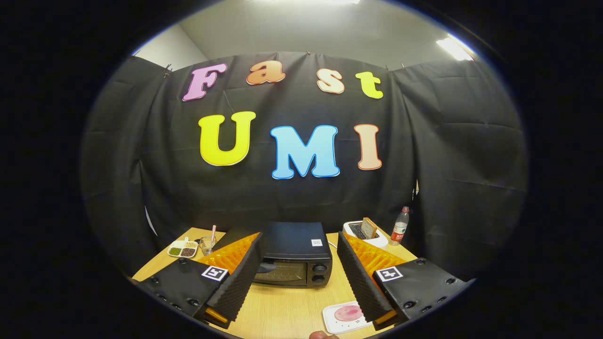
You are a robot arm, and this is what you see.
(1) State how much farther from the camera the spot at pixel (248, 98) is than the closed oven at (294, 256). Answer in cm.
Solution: 30.4 centimeters
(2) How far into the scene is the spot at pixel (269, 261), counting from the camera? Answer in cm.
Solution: 30.1 centimeters
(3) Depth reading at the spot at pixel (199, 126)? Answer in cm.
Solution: 60.0 centimeters
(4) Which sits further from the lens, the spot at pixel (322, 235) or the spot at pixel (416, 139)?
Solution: the spot at pixel (416, 139)
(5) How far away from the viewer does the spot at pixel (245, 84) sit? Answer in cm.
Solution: 61.0 centimeters
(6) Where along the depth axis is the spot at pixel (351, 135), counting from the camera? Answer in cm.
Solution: 75.2 centimeters
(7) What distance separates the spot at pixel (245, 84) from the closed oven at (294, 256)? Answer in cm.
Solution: 85.7 centimeters
